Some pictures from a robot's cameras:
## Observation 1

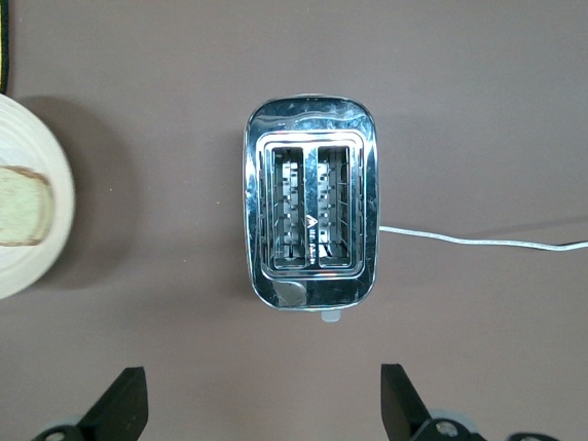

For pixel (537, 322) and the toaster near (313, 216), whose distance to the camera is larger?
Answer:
pixel (537, 322)
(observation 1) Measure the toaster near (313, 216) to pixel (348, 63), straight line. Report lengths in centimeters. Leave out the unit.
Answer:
29
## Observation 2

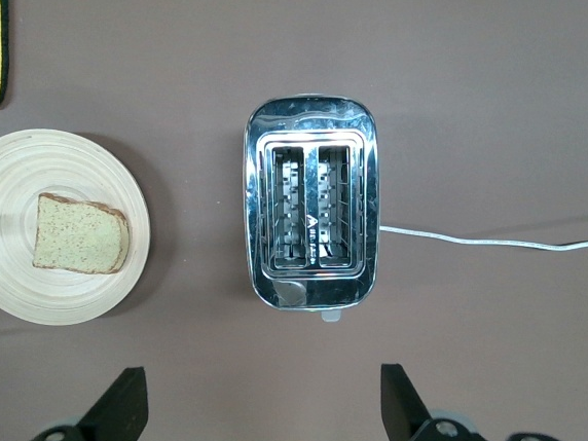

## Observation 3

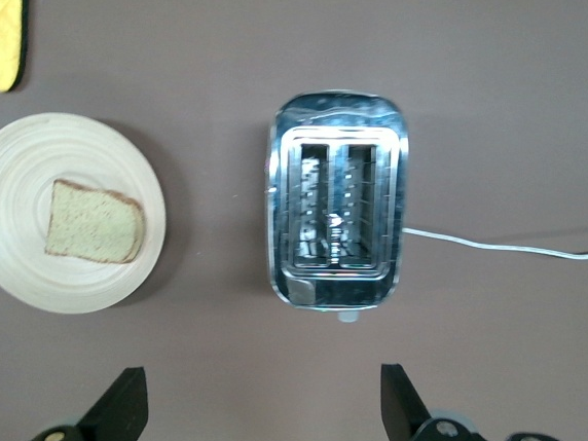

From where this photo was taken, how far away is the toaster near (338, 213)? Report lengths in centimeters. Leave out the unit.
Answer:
46
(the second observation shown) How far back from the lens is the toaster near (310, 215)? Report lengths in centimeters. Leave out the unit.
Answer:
46
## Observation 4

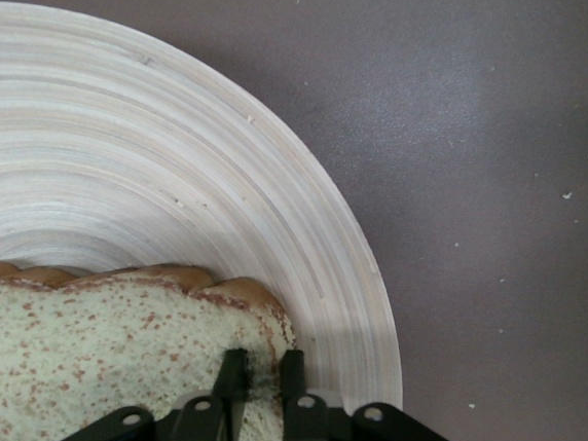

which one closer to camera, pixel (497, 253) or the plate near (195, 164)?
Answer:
plate near (195, 164)
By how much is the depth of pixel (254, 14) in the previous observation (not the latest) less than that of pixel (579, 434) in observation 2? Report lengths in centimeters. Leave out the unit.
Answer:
9
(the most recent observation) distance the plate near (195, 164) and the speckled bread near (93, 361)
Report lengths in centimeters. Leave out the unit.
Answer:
9
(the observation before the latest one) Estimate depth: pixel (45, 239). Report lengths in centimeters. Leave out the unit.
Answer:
63
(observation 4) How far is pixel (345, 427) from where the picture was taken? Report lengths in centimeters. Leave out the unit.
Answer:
11
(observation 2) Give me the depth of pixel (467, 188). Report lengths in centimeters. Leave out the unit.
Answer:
64
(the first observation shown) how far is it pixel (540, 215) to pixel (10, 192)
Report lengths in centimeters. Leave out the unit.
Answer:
83
